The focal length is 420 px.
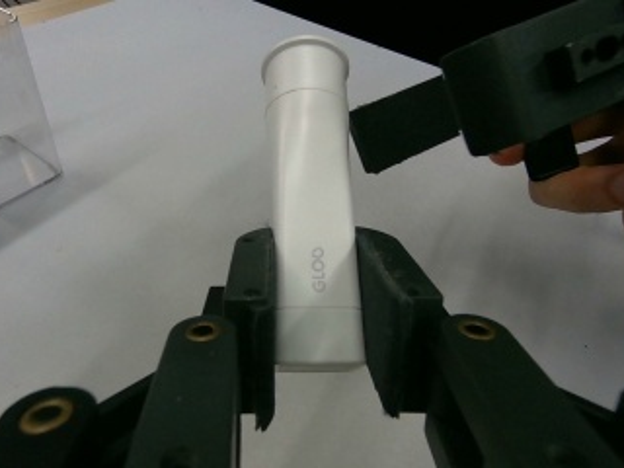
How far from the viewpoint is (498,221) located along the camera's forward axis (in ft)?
0.882

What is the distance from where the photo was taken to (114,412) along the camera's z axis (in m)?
0.060

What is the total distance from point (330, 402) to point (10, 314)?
0.140 meters

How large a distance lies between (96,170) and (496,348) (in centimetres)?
24.1

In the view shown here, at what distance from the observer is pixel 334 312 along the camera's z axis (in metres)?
0.081

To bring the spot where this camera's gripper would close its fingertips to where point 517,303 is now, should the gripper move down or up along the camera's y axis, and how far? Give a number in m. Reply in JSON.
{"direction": "down", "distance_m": 0.028}

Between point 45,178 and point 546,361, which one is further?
point 45,178

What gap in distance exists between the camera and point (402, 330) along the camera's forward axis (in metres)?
0.071

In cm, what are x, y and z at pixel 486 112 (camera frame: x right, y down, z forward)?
(3.8, -2.7, 9.5)

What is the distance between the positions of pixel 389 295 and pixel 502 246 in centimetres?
20.4

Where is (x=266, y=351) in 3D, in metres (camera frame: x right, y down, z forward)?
(-0.008, 0.020, 0.070)

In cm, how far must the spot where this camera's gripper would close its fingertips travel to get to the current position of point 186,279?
10.5

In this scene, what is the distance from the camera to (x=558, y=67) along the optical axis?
94 millimetres

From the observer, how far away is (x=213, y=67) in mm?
351

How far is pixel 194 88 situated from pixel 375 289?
29.1cm

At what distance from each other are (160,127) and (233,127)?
49mm

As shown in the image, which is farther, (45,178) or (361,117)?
(45,178)

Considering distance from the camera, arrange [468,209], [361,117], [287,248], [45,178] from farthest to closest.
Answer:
[468,209]
[45,178]
[361,117]
[287,248]

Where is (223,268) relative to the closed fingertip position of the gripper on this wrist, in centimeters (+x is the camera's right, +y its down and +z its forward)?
(-4.5, 0.9, 9.4)

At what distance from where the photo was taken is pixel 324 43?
102mm

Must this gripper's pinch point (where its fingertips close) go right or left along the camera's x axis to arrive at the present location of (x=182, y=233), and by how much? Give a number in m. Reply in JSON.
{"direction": "left", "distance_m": 0.069}

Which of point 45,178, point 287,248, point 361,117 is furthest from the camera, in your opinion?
point 45,178

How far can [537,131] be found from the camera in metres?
0.094

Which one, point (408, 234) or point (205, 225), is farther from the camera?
point (408, 234)

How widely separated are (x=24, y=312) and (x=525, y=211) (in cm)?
28.5

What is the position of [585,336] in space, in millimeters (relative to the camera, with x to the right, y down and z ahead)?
(134, 50, 218)

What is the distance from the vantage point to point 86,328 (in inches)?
6.79
